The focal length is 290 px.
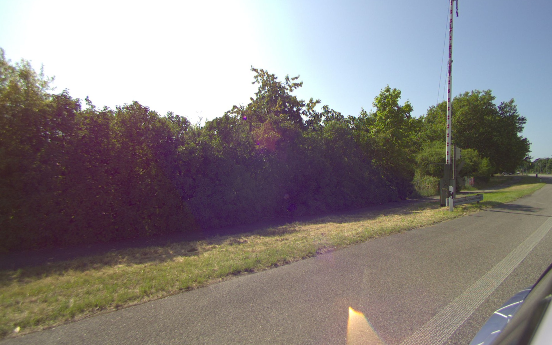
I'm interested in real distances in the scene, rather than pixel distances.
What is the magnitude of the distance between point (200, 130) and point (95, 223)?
459 cm

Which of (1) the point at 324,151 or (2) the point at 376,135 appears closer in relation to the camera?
(1) the point at 324,151

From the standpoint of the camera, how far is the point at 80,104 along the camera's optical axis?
8249mm

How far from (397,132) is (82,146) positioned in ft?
55.2

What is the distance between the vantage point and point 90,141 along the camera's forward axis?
8.25 metres

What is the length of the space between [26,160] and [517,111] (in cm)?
6827

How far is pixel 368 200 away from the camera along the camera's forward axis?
17.2 meters

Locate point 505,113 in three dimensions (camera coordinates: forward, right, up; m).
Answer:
(52.26, 41.23, 10.19)

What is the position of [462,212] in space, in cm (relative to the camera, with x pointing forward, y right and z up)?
(1084, 692, -142)

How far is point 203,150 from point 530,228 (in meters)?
9.91

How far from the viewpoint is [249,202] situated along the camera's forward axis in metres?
10.8

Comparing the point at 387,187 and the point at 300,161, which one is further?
the point at 387,187

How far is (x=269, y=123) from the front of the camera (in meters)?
13.7

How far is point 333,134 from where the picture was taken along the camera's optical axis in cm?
1483

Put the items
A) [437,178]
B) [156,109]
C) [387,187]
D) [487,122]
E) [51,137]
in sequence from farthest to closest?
[487,122]
[437,178]
[387,187]
[156,109]
[51,137]

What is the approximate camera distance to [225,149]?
34.4ft

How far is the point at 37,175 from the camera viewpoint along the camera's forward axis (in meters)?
6.83

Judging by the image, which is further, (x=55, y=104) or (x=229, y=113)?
(x=229, y=113)

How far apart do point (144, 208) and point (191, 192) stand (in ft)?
5.70

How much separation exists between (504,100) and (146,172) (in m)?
64.4

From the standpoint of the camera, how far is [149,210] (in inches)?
315

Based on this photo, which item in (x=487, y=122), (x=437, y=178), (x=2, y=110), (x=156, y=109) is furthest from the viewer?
(x=487, y=122)

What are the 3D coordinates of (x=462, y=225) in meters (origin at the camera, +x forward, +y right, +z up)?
(8.24, 5.26, -1.45)
